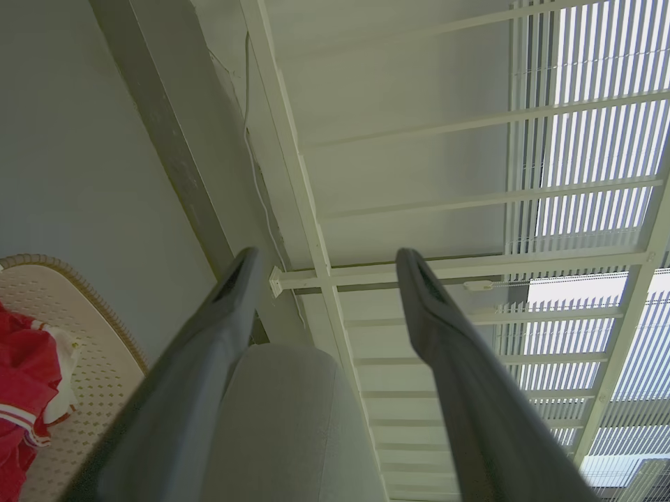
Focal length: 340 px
Give me the depth of the point at column 63, row 295. Answer: 36.0 centimetres.
depth from camera for the point at column 87, row 413 Answer: 43.8 centimetres.
camera to the point at column 546, row 251 distance pls Answer: 96.8 centimetres.
Depth reading at the point at column 648, row 461? Answer: 142.9 centimetres.
Estimate the distance from the camera to the point at column 574, row 429. Answer: 129.2 centimetres.
Guess how far the point at column 99, row 187 is from the lens. Answer: 54.1 centimetres.
